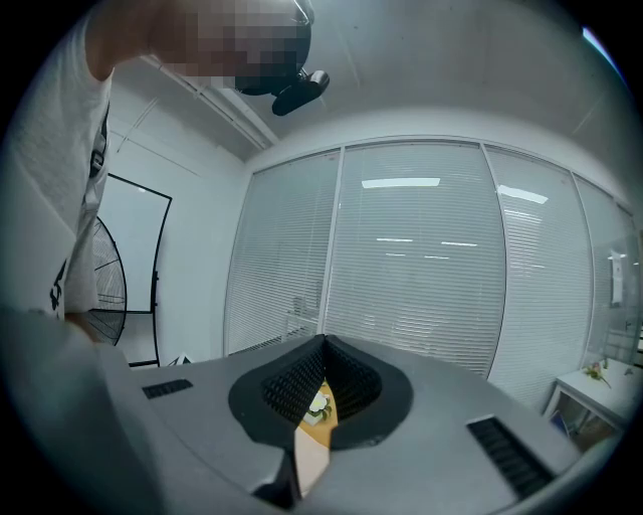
Input: Looking at this photo, is the spot at pixel (x=326, y=150) or the spot at pixel (x=258, y=136) farther from where the picture was taken?
Output: The spot at pixel (x=258, y=136).
Input: The spot at pixel (x=229, y=245) or the spot at pixel (x=402, y=217), farther from camera?
Output: The spot at pixel (x=229, y=245).
Input: Which one's further back, the spot at pixel (x=456, y=220) or the spot at pixel (x=359, y=167)?
Output: The spot at pixel (x=359, y=167).
Input: Is the spot at pixel (x=363, y=294) more than 0.6 m from where the picture was taken?
Output: Yep.
Input: Calculate the distance from the spot at pixel (x=359, y=167) to the spot at pixel (x=363, y=294). Answer in meters.
Output: Approx. 0.950 m.
Input: The spot at pixel (x=258, y=136) and the spot at pixel (x=229, y=245): distance, in meters?
Output: Approx. 1.365 m.
Input: What distance is there between the spot at pixel (x=326, y=150) and the spot at pixel (x=402, y=217), in meters?
Output: Approx. 0.933 m.
